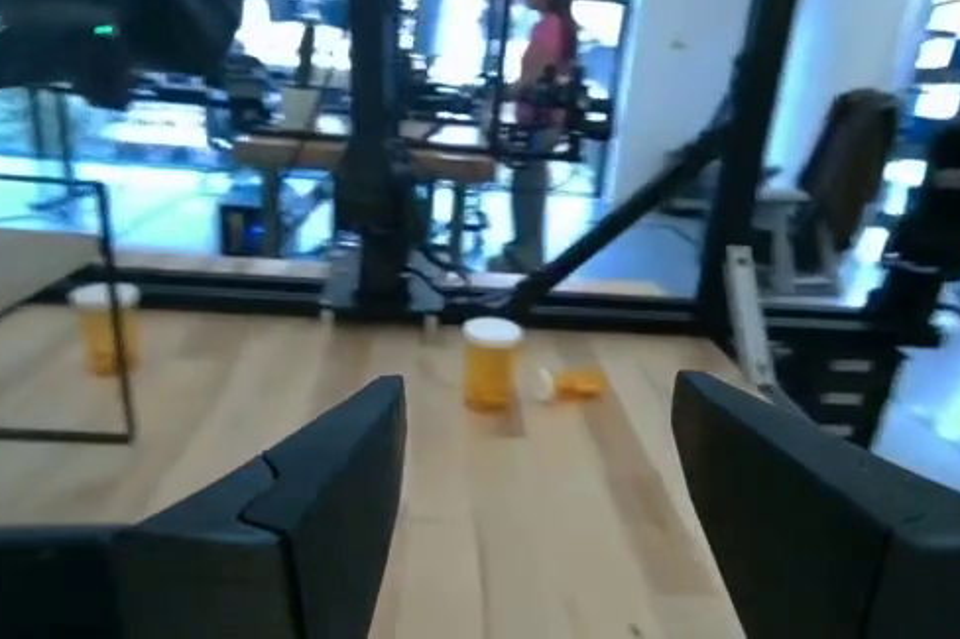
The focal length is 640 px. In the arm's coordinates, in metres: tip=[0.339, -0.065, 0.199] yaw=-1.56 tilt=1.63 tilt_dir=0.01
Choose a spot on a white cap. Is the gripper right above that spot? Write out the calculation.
White cap: at (494, 333)
Spot straight below the gripper: below the picture
Error right in the picture ~ 0.013 m
Error up in the picture ~ 0.377 m
Picture right, in the arm's axes = (cos(yaw), sin(yaw)) = (cos(-1.56), sin(-1.56)) = (0.011, -1.000)
Picture up, in the arm's axes = (-sin(yaw), cos(yaw)) = (1.000, 0.011)
Move = error right * picture right + error up * picture up = 0.013 * (0.011, -1.000) + 0.377 * (1.000, 0.011) = (0.377, -0.009) m
Goal = tip + move = (0.339, -0.065) + (0.377, -0.009) = (0.716, -0.074) m
Length of the move = sqrt(0.377**2 + (-0.009)**2) = 0.377 m
Lined up (within 0.02 m)? 0.377 >= 0.02, so no
